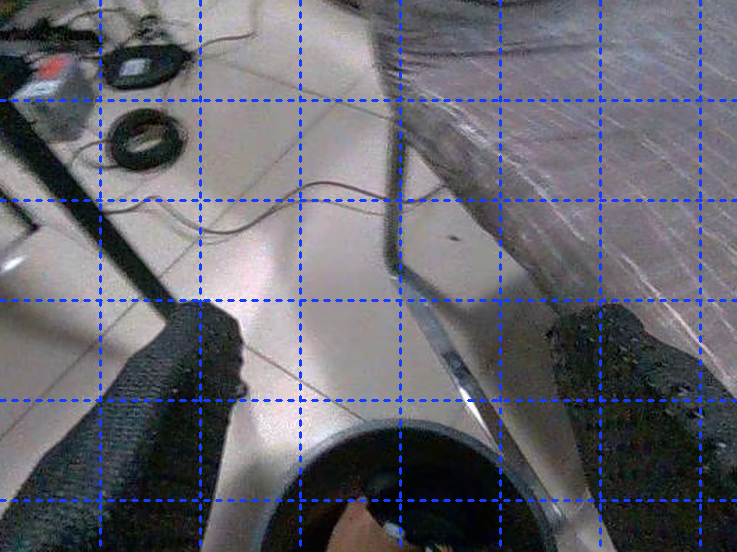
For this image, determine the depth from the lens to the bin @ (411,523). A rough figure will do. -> 62 centimeters
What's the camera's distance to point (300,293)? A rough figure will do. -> 88 centimeters
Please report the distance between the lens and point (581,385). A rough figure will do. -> 9 centimeters
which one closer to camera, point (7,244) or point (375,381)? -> point (375,381)
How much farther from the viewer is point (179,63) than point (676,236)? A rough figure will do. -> 87 centimeters
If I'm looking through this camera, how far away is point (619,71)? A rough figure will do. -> 47 centimeters
